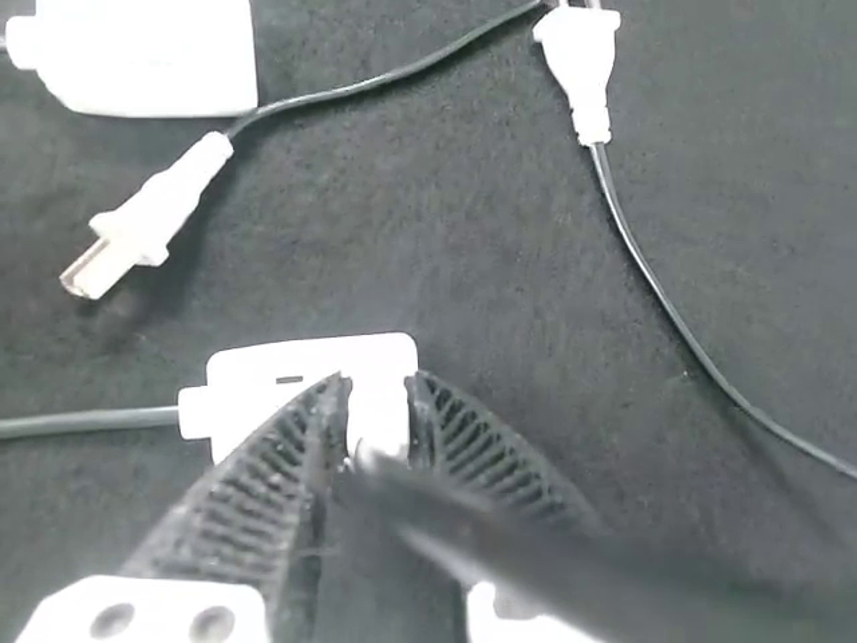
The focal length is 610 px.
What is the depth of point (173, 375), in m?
0.153
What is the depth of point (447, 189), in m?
0.177
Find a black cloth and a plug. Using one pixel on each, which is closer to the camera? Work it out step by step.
Black cloth: pixel (430, 208), depth: about 17.5 cm
Plug: pixel (135, 233), depth: about 14.3 cm
Compare the depths: 14.3 < 17.5
Answer: plug
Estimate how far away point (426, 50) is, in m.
0.183
